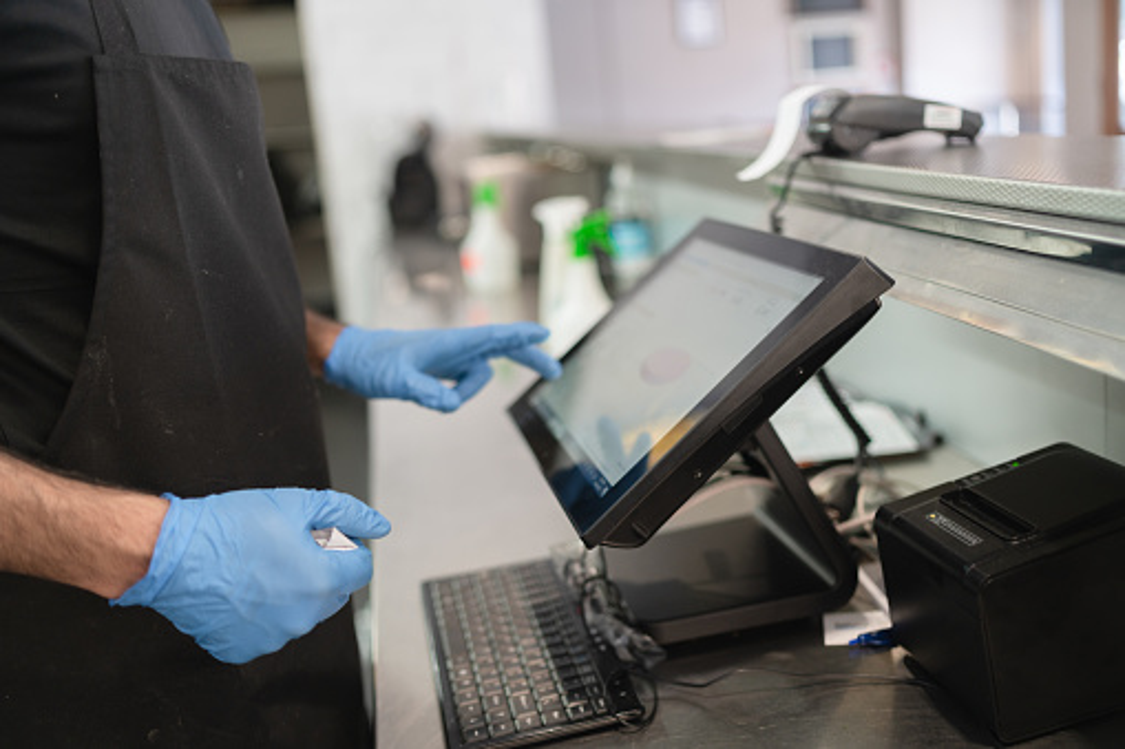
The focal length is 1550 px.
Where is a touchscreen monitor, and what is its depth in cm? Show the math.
Location: (688, 372)
Edge pixels: (555, 491), (843, 252)
Size in pixels = √((843 − 555)² + (491 − 252)²) = 374 px
Actual size ≈ 24.7 cm
Distance = focal length × actual size / size in pixels = 1550 × 24.7 / 374 = 102.4 cm
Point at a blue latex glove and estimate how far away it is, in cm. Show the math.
Location: (255, 566)
Edge pixels: (111, 602), (390, 531)
Size in pixels = √((390 − 111)² + (602 − 531)²) = 288 px
Actual size ≈ 17.7 cm
Distance = focal length × actual size / size in pixels = 1550 × 17.7 / 288 = 95.3 cm
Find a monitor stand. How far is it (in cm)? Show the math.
Location: (739, 557)
Edge pixels: (626, 602), (827, 520)
Size in pixels = √((827 − 626)² + (602 − 520)²) = 217 px
Actual size ≈ 15.2 cm
Distance = focal length × actual size / size in pixels = 1550 × 15.2 / 217 = 108.6 cm
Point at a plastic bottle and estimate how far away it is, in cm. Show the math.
Location: (580, 286)
Edge pixels: (560, 354), (600, 213)
Size in pixels = √((600 − 560)² + (354 − 213)²) = 147 px
Actual size ≈ 17.0 cm
Distance = focal length × actual size / size in pixels = 1550 × 17.0 / 147 = 179.3 cm
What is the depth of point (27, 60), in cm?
97.3
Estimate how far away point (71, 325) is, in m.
1.014
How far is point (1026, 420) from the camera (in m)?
1.190
